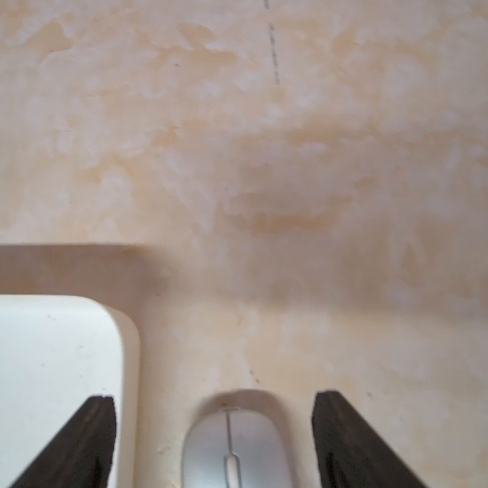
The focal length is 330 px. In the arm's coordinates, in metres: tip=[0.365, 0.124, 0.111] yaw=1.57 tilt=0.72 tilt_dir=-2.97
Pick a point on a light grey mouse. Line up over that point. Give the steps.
Light grey mouse: pixel (238, 481)
Going straight down, the gripper lands at: (234, 372)
Offset right in the picture ≈ 0.003 m
Offset up in the picture ≈ -0.044 m
Picture right, in the arm's axes = (cos(yaw), sin(yaw)) = (cos(1.57), sin(1.57)) = (0.001, 1.000)
Picture up, in the arm's axes = (-sin(yaw), cos(yaw)) = (-1.000, 0.001)
Move = offset right · picture right + offset up · picture up = 0.003 · (0.001, 1.000) + (-0.044) · (-1.000, 0.001) = (0.044, 0.003) m
Target = tip + move = (0.365, 0.124) + (0.044, 0.003) = (0.409, 0.127) m
Distance to move = √(0.044² + 0.003²) = 0.044 m
Lined up before moving (within 0.02 m)? 0.044 ≥ 0.02, so no
